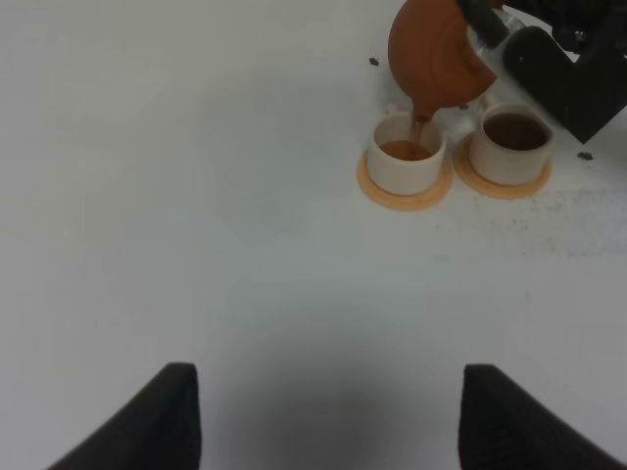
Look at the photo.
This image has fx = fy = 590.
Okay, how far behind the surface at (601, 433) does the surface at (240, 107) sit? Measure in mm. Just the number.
167
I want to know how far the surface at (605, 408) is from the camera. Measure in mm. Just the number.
349
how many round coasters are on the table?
Two.
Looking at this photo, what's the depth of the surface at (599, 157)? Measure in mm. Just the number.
471
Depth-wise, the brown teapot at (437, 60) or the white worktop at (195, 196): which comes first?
brown teapot
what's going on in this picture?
A black gripper is tipping a brown pot over a white cup on a pale surface, with another white cup right beside it.
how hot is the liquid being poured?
Can't tell from a photo.
